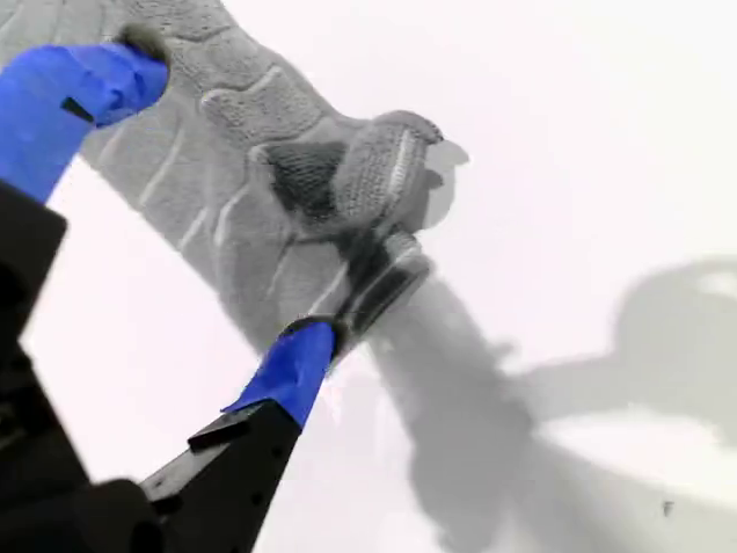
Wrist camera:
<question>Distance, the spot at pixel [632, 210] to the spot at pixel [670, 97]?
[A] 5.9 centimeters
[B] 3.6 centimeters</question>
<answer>B</answer>
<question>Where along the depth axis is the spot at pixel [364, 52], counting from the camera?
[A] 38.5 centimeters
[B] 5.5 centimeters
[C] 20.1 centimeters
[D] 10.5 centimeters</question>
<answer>C</answer>
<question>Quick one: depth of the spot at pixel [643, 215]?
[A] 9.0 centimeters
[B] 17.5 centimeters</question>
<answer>B</answer>
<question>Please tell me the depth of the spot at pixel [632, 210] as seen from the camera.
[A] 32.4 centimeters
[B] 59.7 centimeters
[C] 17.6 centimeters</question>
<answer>C</answer>
